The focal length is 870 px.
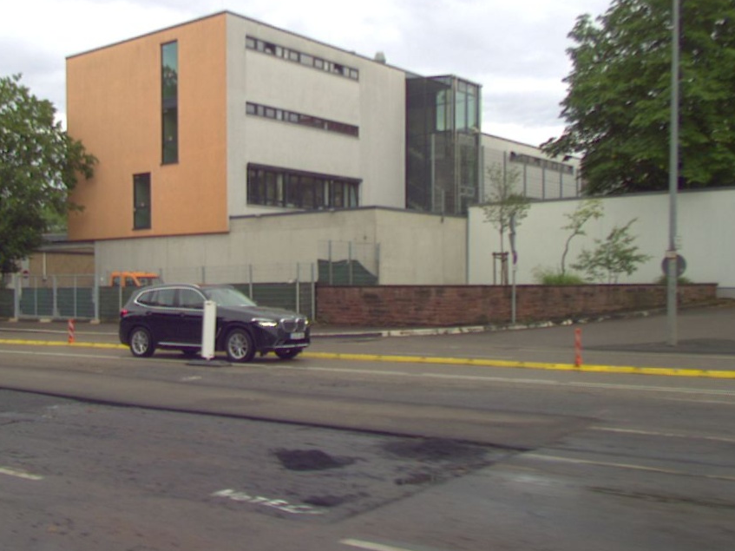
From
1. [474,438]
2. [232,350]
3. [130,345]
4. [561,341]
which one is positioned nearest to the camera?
[474,438]

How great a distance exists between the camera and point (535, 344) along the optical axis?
2642 cm

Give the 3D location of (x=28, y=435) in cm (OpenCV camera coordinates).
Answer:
(-390, 180, 947)

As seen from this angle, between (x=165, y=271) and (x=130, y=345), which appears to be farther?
(x=165, y=271)

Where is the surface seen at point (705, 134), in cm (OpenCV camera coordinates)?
(1419, -584, 4077)

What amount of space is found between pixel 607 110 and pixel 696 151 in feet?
12.1

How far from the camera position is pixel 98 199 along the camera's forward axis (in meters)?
45.3

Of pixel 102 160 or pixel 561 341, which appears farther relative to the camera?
pixel 102 160

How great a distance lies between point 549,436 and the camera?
9.52 meters

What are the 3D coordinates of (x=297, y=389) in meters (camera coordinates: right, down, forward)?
(-1.10, 1.72, 13.44)

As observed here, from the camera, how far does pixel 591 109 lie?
41.6m

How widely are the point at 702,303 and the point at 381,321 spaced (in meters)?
12.8

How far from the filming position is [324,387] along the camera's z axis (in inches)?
529

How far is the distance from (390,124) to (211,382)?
3986 centimetres

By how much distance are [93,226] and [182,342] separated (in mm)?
29605

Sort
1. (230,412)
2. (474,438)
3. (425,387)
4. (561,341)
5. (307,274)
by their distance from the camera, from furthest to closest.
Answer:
(307,274), (561,341), (425,387), (230,412), (474,438)

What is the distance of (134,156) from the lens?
43.7 metres

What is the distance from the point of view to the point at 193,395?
12744mm

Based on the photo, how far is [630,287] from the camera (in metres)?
33.5

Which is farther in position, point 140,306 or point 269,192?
point 269,192

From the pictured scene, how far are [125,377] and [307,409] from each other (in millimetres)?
4876

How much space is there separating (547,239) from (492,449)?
3254cm

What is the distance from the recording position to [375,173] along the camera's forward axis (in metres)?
51.1
